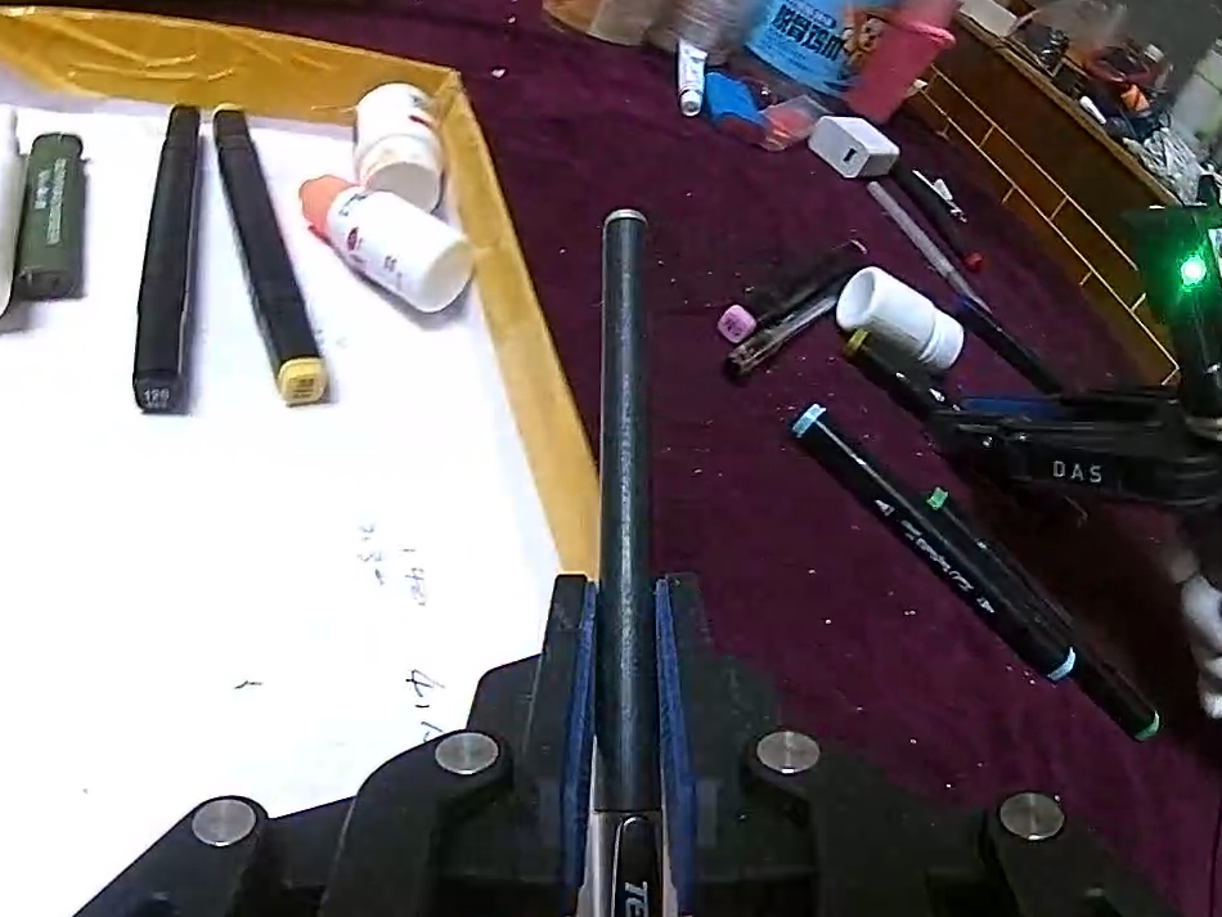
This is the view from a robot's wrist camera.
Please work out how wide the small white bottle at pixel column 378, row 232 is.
2.7 centimeters
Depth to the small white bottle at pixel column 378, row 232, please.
23.7 centimeters
